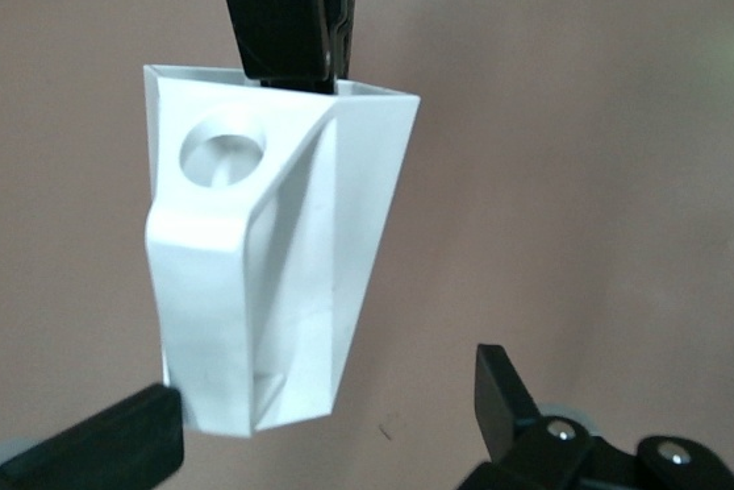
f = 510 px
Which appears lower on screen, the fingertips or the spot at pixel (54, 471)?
The spot at pixel (54, 471) is lower in the photo.
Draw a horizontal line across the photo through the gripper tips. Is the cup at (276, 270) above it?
Yes.
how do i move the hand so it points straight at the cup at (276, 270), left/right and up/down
The lateral and vertical move bringing the gripper in line with the cup at (276, 270) is 0.017 meters to the left and 0.031 meters up.
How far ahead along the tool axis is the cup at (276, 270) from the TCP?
The forward offset of the cup at (276, 270) from the gripper's fingertips along the approach axis is 0.012 meters.
